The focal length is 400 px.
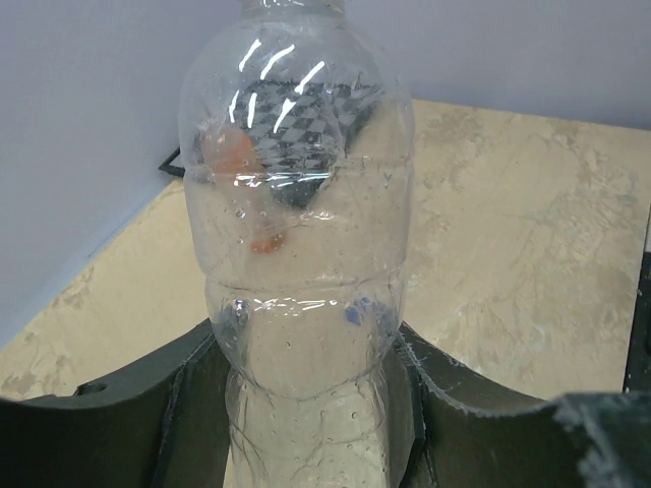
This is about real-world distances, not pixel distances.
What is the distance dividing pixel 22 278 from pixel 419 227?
1.896 feet

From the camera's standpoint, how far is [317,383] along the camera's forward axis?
0.292 feet

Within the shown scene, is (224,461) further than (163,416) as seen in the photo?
Yes

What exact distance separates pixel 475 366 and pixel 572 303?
0.132m

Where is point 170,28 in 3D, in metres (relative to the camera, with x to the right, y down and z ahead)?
(-0.275, -0.371, 0.666)

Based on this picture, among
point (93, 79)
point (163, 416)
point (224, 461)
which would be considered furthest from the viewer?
point (93, 79)

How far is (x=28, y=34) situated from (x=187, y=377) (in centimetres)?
63.2

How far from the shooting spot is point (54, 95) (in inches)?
21.61

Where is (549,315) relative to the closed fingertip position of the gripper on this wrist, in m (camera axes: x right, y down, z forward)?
(0.245, 0.050, 0.279)

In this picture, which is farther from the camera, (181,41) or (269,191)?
(181,41)

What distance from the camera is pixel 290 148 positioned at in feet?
0.266

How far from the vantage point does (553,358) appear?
399mm

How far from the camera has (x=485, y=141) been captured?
2.026 ft

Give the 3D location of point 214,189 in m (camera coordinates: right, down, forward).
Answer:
(-0.025, -0.012, 0.082)

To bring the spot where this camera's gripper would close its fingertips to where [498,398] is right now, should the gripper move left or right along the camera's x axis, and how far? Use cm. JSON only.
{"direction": "right", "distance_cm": 3.7}

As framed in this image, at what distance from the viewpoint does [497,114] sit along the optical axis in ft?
2.142

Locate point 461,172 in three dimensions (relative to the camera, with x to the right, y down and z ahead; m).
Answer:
(0.191, -0.111, 0.586)

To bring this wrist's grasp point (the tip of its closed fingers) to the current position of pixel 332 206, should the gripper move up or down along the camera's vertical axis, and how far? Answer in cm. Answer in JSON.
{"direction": "up", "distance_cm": 3.3}

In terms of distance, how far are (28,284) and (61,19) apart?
1.238ft

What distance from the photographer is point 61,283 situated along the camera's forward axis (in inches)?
23.78

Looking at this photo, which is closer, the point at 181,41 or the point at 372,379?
the point at 372,379

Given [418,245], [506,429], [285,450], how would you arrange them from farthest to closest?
[418,245]
[285,450]
[506,429]

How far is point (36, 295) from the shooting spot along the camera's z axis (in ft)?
1.936

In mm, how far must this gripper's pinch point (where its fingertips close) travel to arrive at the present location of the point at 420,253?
382

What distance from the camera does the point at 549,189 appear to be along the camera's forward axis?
535mm

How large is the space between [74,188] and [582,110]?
79.9 cm

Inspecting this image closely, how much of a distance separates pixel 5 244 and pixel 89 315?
0.151 meters
